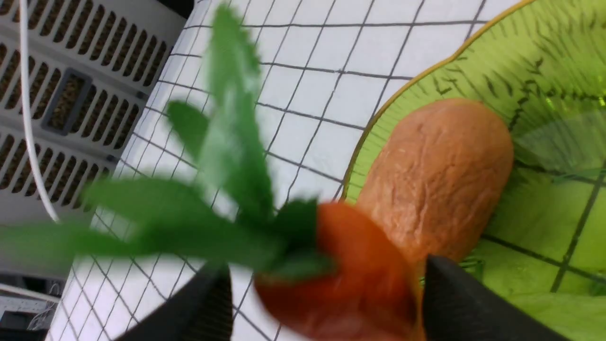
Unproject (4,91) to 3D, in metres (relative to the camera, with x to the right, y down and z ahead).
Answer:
(-0.362, -0.102, 0.505)

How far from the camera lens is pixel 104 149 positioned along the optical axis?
59.5 centimetres

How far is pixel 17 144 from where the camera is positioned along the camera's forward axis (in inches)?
20.83

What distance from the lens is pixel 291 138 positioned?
34.7 cm

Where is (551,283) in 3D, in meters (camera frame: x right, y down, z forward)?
(0.103, 0.045, 0.186)

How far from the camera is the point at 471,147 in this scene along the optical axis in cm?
17.7

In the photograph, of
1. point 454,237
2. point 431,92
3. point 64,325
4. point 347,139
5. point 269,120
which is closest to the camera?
point 454,237

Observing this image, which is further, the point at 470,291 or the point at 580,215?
the point at 580,215

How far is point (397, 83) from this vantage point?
285mm

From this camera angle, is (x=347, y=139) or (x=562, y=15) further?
(x=347, y=139)

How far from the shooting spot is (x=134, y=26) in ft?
1.869

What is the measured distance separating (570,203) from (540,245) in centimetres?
2.2

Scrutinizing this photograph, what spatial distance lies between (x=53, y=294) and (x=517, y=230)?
1.955ft

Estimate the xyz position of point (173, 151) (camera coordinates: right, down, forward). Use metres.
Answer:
(-0.154, -0.030, 0.478)

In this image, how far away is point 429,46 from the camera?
0.277m

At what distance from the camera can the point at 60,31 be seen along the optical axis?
52.1 centimetres

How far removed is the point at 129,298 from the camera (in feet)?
1.432

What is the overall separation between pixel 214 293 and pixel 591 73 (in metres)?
0.183

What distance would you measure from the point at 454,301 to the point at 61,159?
0.595m

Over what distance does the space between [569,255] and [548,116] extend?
0.209ft

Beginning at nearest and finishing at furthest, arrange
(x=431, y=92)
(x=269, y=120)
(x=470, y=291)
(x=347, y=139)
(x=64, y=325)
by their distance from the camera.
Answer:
(x=470, y=291) → (x=431, y=92) → (x=347, y=139) → (x=269, y=120) → (x=64, y=325)

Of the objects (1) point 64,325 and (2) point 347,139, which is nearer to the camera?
(2) point 347,139

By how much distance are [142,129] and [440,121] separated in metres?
0.467
